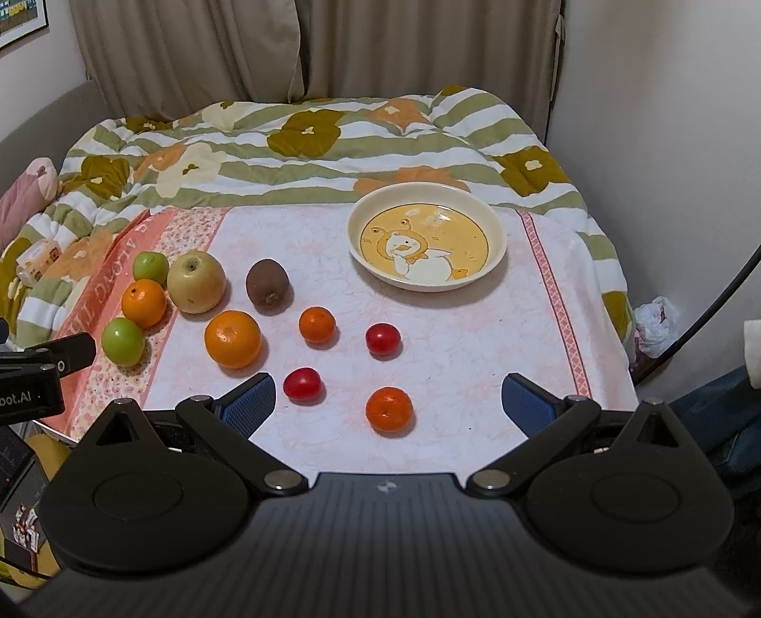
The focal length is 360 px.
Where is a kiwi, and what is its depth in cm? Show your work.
Position in the image: (268, 284)
Endpoints: (250, 300), (283, 268)
Apparent size = sqrt((283 - 250)^2 + (300 - 268)^2) = 46 px
Real size ≈ 5.1 cm
Distance from the camera = focal length * real size / apparent size = 360 * 5.1 / 46 = 39.9 cm
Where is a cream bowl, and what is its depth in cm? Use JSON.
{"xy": [403, 194], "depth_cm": 48.6}
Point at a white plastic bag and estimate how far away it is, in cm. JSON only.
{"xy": [656, 318], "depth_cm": 67.3}
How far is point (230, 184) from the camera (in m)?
0.889
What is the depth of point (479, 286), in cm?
40.5
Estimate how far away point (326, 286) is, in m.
0.407
